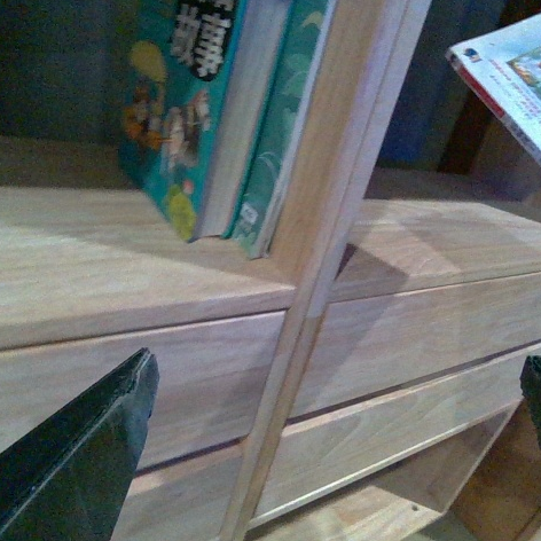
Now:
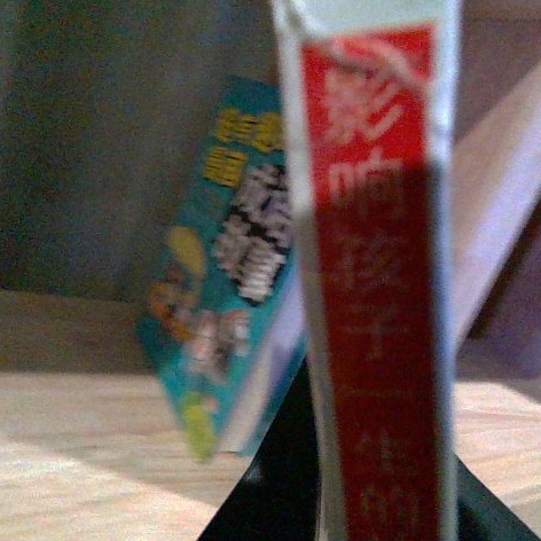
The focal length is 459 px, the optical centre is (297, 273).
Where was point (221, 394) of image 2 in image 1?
[196, 174]
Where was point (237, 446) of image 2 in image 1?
[219, 229]
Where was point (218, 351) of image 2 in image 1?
[186, 139]
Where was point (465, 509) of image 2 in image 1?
on the gripper
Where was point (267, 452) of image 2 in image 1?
on the gripper
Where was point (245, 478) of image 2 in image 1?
on the gripper
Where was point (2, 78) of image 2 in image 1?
out of view
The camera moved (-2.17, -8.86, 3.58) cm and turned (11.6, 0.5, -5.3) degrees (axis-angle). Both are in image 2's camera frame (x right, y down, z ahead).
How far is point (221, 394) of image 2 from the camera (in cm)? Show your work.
In image 1: (196, 174)
Lens distortion: small
Without the rotation = (196, 174) rotated by (-11.6, -0.5, 5.3) degrees = (199, 259)
Shift in y = 259 - 394 = -135 px
Pixels from centre = 259 - 273 = -14 px
Depth = (focal length · move down - pixels from centre · move ahead) / shift = (459 · (-8.86) - (-14) · 3.58) / (-135) = (-4066.74 - (-50.12)) / (-135) = -4016.62 / (-135) = 29.8 cm
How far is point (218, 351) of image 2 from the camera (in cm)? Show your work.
In image 1: (186, 139)
Lens distortion: small
Without the rotation = (186, 139) rotated by (-11.6, -0.5, 5.3) degrees = (194, 226)
Shift in y = 226 - 351 = -125 px
Pixels from centre = 226 - 273 = -47 px
Depth = (focal length · move down - pixels from centre · move ahead) / shift = (459 · (-8.86) - (-47) · 3.58) / (-125) = (-4066.74 - (-168.26)) / (-125) = -3898.48 / (-125) = 31.2 cm
